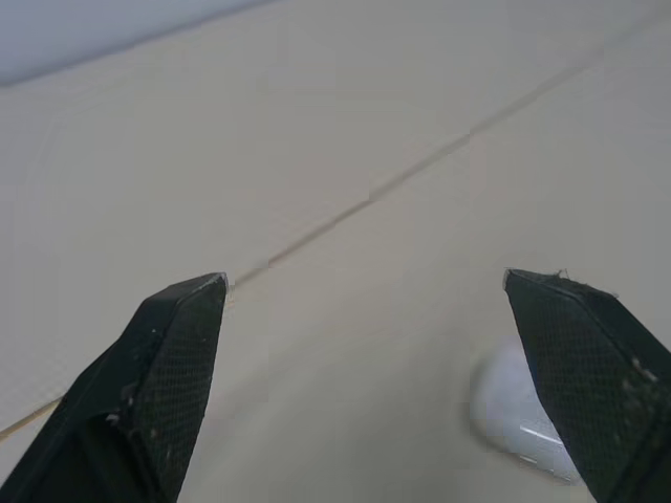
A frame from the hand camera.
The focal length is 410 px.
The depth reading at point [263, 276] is 8.4 inches.
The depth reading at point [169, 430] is 2.6 inches.
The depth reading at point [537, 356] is 3.3 inches.
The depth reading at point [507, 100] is 12.8 inches.
